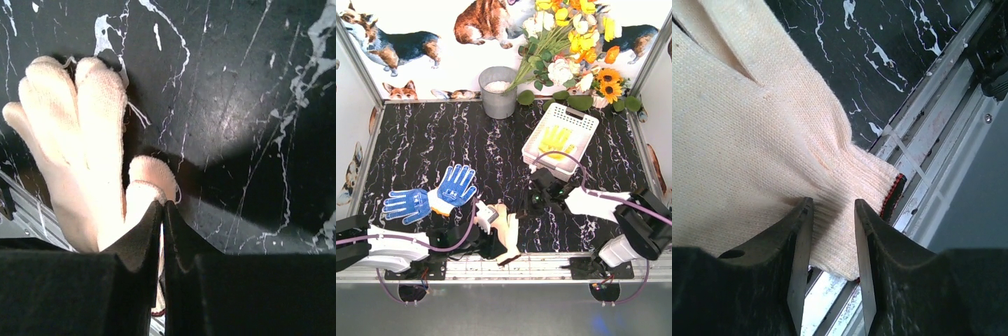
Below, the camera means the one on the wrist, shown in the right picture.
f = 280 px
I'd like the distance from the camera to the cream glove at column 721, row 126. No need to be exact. 13 cm
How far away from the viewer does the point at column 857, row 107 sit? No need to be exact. 19 cm
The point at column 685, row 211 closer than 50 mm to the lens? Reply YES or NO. NO
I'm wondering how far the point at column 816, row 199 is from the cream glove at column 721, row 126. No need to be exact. 6 cm
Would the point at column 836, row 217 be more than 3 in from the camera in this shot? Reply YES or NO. YES
